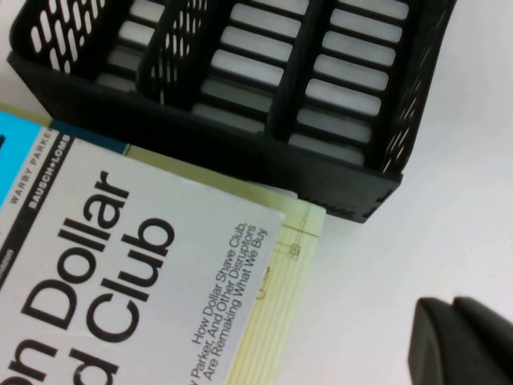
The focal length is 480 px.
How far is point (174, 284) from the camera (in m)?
0.21
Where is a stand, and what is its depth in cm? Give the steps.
Pixel: (240, 152)
Edge pixels: (47, 111), (422, 111)
Size in pixels = 422 − 47 = 375 px
Actual size ≈ 25.0 cm
Depth = focal length × actual size / size in pixels = 480 × 25.0 / 375 = 32.0 cm
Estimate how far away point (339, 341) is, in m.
0.34
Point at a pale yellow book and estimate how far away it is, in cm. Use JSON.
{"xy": [281, 313], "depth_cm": 23.5}
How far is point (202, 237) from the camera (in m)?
0.22
